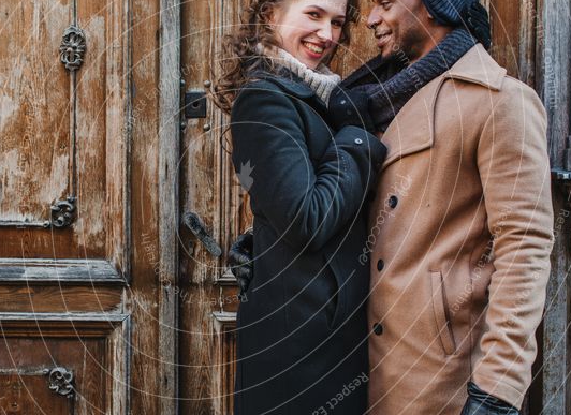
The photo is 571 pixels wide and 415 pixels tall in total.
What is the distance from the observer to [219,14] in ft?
8.38

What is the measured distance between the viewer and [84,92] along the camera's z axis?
8.35 ft

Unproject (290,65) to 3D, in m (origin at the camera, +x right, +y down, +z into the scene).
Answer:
(0.01, -0.33, 1.90)

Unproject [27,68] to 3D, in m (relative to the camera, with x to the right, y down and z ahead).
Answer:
(-0.83, -0.45, 2.54)

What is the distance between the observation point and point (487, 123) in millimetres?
1785

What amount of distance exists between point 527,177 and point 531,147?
0.07 metres

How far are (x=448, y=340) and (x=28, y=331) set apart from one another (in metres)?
1.42

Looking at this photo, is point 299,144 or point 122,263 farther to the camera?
point 122,263

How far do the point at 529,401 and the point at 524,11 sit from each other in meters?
1.22

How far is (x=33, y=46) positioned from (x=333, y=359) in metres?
1.43

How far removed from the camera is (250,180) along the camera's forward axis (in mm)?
1808

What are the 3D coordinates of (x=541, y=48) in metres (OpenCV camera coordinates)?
(0.78, -0.48, 2.50)

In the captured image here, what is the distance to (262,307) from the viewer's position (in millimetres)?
1903

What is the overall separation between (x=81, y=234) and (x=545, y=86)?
1.52 meters

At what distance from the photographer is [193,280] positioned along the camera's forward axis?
259 centimetres

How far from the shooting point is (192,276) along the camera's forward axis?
8.49 feet

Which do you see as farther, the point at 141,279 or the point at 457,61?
the point at 141,279

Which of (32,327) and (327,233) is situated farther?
(32,327)

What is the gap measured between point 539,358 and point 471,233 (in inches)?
35.9

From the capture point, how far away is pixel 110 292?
2.57 metres

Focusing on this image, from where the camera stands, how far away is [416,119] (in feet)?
6.09
